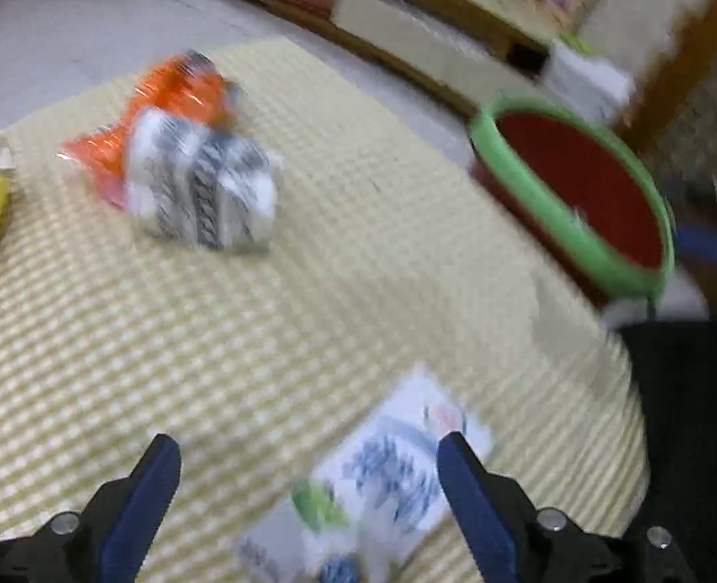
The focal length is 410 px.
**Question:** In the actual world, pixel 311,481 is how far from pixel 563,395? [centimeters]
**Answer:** 17.0

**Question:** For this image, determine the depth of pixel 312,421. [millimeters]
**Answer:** 179

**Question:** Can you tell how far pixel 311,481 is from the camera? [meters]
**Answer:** 0.127

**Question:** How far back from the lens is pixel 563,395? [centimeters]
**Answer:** 22.2

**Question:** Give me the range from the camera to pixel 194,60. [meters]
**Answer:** 0.207

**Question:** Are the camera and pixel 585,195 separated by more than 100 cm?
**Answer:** no

